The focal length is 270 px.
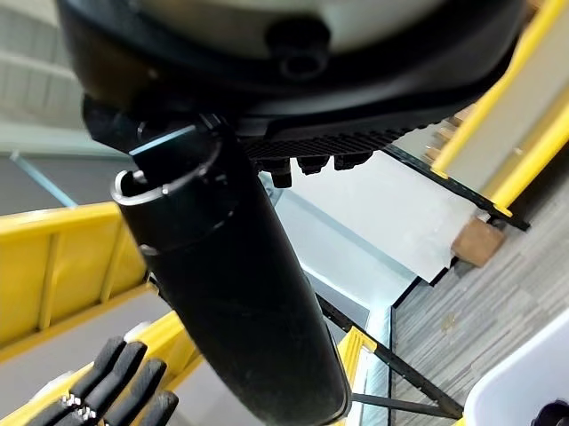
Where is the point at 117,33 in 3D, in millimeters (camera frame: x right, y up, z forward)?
(-26, 30, 42)

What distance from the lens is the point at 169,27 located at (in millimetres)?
42

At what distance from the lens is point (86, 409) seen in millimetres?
190

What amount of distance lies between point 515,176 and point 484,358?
92.9cm

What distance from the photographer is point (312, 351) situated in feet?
0.227

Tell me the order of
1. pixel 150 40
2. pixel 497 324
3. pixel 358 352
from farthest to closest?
pixel 497 324
pixel 358 352
pixel 150 40

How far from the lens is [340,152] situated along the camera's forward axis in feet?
0.254

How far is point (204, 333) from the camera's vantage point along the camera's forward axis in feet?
0.211

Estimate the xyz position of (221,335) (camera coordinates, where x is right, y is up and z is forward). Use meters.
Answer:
(-0.015, -0.028, 0.064)

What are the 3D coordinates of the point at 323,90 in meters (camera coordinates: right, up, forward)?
(0.008, 0.026, 0.054)

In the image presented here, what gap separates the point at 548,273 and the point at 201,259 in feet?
4.656

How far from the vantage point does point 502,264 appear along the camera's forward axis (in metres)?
1.286

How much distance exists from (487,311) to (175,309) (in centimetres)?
150.3

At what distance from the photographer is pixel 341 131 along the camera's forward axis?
2.53 inches

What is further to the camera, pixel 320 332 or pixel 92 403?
pixel 92 403

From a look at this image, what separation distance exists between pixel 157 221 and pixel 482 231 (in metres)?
1.791

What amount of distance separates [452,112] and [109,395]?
266mm

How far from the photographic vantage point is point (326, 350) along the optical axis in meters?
0.074

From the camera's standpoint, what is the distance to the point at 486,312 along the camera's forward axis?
117.6cm

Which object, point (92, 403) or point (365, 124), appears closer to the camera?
point (365, 124)

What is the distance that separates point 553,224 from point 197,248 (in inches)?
63.72

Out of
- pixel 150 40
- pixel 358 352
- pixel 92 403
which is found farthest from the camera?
pixel 358 352

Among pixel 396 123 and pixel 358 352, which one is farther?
pixel 358 352
